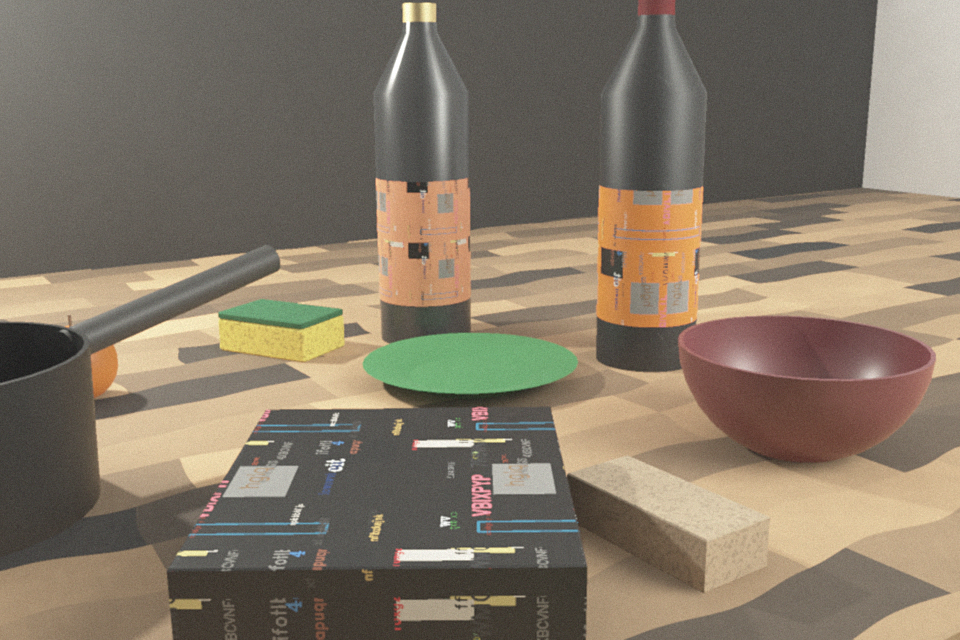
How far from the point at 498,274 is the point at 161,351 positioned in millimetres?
477

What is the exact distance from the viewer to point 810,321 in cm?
75.0

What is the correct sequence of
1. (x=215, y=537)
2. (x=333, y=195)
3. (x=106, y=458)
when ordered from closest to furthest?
(x=215, y=537) < (x=106, y=458) < (x=333, y=195)

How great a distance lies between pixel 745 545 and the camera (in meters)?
0.508

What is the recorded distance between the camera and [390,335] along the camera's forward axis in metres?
0.954

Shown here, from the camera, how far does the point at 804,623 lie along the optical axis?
469 millimetres

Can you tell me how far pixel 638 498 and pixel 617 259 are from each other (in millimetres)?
346

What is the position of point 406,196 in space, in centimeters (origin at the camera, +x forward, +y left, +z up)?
(91.0, 6.7, 11.2)

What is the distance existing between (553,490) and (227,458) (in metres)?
0.286

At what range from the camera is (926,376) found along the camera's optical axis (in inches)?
24.66

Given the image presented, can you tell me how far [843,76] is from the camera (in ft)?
6.809

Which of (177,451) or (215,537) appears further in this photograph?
(177,451)

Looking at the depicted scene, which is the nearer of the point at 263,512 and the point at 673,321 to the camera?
the point at 263,512

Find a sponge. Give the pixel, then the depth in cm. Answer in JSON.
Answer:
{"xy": [281, 330], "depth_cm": 89.9}

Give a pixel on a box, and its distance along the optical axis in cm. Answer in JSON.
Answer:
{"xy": [387, 531], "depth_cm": 43.6}

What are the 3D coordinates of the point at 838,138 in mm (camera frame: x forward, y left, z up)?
(2105, -751, 380)

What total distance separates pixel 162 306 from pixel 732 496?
1.287 feet

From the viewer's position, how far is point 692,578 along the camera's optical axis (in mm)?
501

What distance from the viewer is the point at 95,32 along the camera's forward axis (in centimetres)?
128.3
